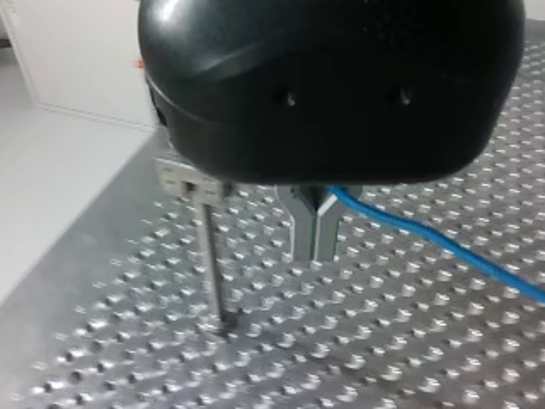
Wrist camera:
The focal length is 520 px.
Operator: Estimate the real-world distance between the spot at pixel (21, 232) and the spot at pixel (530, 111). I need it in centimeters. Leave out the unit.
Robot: 123.5
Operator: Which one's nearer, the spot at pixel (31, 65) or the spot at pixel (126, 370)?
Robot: spot at pixel (126, 370)
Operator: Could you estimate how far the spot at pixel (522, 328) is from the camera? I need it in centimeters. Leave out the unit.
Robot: 30.5
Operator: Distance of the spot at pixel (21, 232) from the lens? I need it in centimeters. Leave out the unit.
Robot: 133.1
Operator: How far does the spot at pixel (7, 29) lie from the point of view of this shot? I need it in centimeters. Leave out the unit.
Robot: 155.5
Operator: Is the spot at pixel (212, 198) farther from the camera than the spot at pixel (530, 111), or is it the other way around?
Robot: spot at pixel (530, 111)
